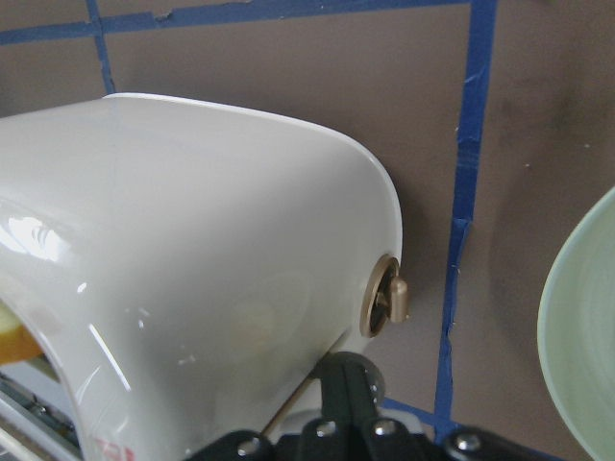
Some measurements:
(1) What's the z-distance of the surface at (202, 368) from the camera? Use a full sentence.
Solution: The z-distance from the camera to the surface at (202, 368) is 12 centimetres.
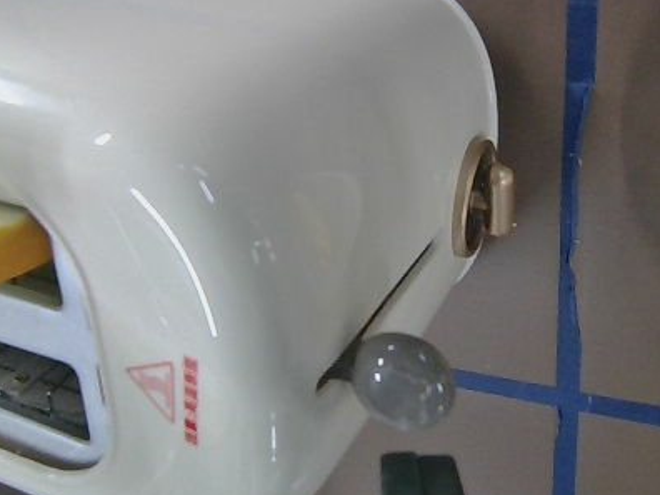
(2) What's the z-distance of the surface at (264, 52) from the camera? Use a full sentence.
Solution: The z-distance from the camera to the surface at (264, 52) is 18 centimetres.
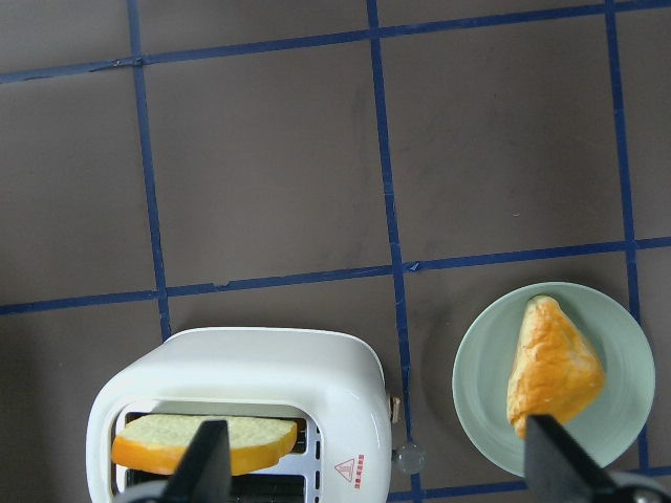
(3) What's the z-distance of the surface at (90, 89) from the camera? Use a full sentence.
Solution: The z-distance from the camera to the surface at (90, 89) is 50 centimetres.
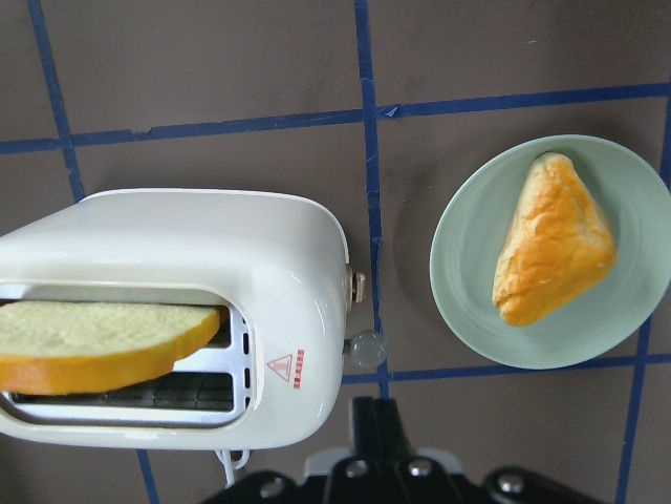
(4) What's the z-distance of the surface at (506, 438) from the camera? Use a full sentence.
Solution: The z-distance from the camera to the surface at (506, 438) is 48 centimetres.
